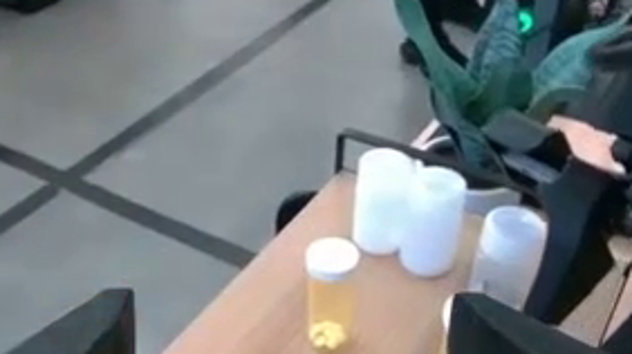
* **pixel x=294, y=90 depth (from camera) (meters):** 2.73
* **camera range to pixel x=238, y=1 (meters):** 3.41
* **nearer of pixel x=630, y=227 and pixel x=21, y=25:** pixel x=630, y=227
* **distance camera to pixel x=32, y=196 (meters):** 2.15
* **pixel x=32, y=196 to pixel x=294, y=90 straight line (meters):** 1.04
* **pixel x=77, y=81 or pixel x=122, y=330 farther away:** pixel x=77, y=81
